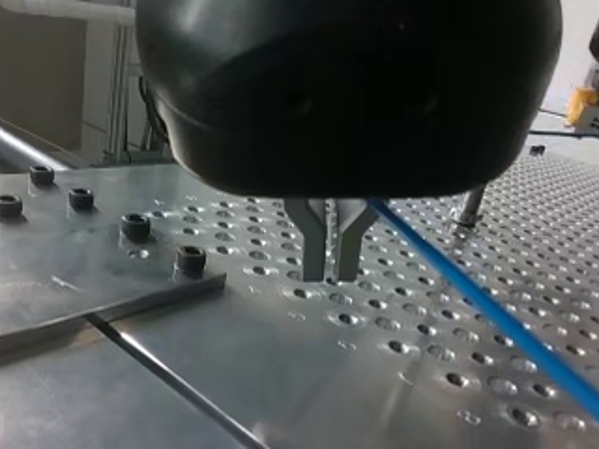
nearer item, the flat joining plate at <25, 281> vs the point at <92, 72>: the flat joining plate at <25, 281>
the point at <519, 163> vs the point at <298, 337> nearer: the point at <298, 337>
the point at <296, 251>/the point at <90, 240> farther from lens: the point at <296, 251>
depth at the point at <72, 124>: 2.515m
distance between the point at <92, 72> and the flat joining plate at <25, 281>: 2.500m
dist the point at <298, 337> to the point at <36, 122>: 2.527m
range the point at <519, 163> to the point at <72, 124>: 2.310m
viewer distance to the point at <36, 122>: 2.396m
